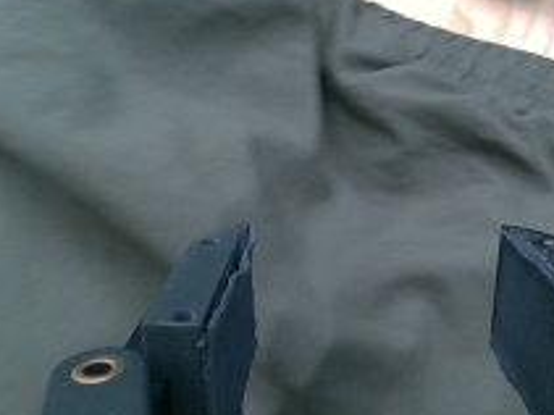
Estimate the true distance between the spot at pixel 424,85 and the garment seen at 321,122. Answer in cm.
3.7 centimeters
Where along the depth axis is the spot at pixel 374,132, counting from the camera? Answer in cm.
18.2 centimeters
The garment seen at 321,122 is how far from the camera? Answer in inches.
7.0 inches
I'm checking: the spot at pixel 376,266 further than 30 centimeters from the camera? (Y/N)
N
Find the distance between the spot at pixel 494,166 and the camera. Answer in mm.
180 millimeters
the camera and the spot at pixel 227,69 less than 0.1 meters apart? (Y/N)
N
